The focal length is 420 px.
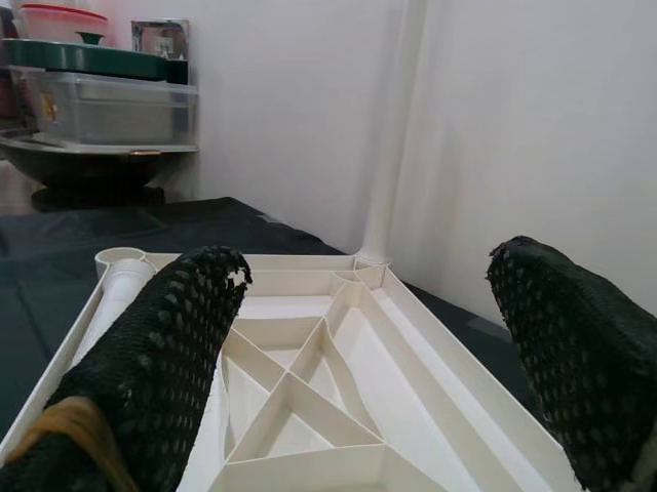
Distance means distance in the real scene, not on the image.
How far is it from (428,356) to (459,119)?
0.321 meters

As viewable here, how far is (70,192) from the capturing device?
923mm

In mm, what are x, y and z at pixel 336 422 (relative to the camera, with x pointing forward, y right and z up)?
(315, 3, -139)

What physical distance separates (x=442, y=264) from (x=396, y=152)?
178 mm

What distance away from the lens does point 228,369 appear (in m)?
0.376

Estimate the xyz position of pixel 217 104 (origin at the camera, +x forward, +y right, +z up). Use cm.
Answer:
(93.7, -25.8, 30.0)

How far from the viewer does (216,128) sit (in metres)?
0.957

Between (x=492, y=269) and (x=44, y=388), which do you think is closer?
(x=492, y=269)

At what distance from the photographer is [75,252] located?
591 millimetres

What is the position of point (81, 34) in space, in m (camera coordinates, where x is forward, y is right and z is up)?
(0.920, -0.550, 0.447)

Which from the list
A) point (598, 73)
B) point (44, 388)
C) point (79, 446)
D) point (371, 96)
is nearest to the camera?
point (79, 446)

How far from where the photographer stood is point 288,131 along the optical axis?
2.620 feet

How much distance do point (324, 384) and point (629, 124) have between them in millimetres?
416

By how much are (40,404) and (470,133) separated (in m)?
0.535

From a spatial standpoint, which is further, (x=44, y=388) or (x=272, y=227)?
(x=272, y=227)

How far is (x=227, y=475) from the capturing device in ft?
0.807

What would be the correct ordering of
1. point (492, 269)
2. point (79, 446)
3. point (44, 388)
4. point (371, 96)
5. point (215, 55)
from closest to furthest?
point (79, 446), point (492, 269), point (44, 388), point (371, 96), point (215, 55)

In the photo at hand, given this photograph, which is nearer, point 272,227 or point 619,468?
point 619,468

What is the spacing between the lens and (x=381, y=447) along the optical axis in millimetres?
286

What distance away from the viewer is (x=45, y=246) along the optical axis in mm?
597

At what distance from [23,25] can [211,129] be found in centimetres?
71.4

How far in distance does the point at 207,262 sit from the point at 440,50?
578 mm

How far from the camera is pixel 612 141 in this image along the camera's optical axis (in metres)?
0.460
